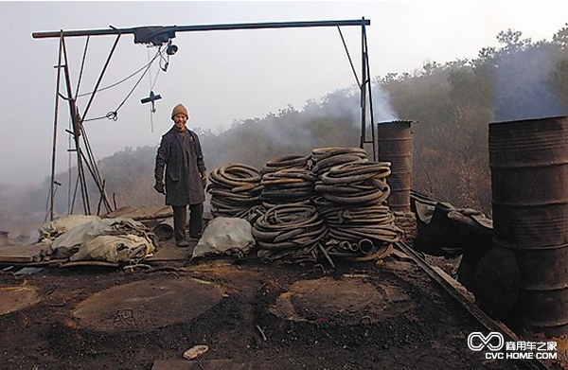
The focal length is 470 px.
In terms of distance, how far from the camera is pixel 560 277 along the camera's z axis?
373 centimetres

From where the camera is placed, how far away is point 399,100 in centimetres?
2416

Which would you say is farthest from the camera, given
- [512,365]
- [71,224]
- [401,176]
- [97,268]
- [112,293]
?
[401,176]

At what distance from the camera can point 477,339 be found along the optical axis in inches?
123

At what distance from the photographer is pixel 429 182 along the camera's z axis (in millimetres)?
15414

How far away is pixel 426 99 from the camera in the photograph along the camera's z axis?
74.0 feet

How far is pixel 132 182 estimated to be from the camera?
2188 centimetres

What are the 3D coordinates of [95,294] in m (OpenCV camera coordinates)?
(-1.75, 1.02, 4.39)

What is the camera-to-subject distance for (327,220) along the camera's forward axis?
5.40 meters

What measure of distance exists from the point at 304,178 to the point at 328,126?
1841cm

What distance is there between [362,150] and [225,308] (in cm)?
281

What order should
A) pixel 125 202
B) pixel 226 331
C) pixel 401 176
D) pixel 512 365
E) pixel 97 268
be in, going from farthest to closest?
pixel 125 202 → pixel 401 176 → pixel 97 268 → pixel 226 331 → pixel 512 365

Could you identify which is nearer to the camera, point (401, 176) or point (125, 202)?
point (401, 176)

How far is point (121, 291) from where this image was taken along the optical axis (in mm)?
4422

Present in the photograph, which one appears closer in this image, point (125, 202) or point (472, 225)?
point (472, 225)

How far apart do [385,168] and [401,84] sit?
2493 centimetres

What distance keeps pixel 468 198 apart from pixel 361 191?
9.50m

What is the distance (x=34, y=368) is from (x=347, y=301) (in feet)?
7.50

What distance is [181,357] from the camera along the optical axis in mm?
3045

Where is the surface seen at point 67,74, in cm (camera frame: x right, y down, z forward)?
(-378, -194, 830)

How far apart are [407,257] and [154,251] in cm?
302

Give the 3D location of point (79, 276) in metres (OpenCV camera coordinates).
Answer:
(-2.19, 0.99, 5.10)
